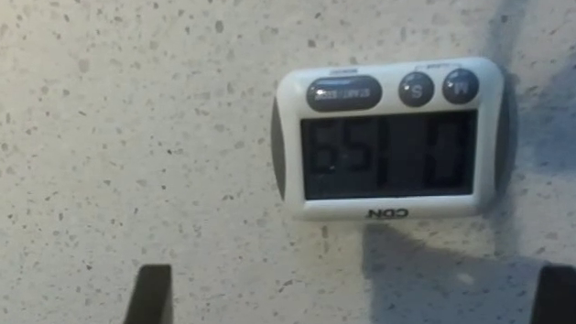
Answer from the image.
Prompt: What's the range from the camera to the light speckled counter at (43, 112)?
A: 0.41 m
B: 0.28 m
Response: B

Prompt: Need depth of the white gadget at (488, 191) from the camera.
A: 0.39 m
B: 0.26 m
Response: B

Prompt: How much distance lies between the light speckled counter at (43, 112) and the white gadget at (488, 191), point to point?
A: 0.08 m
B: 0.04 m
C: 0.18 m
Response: C

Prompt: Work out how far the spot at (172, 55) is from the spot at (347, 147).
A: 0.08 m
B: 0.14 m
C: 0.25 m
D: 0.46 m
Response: A

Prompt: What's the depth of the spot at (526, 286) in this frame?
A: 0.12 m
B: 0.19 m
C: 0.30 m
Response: C

